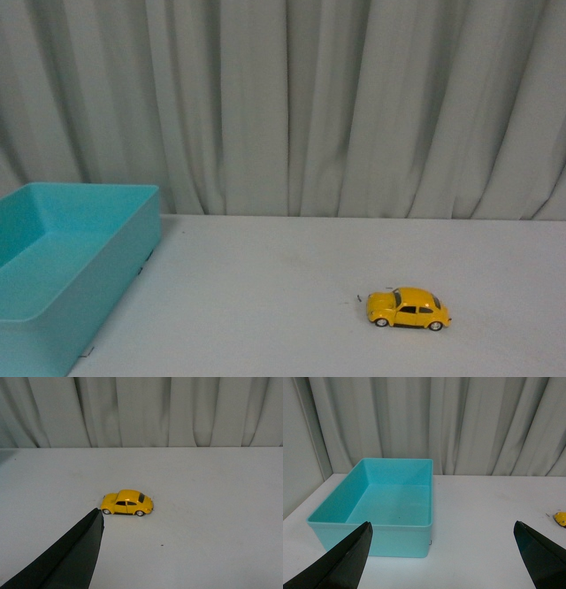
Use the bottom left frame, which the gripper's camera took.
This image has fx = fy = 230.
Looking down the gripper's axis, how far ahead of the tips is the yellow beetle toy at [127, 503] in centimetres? 24.2 cm.
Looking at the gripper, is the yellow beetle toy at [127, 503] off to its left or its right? Left.
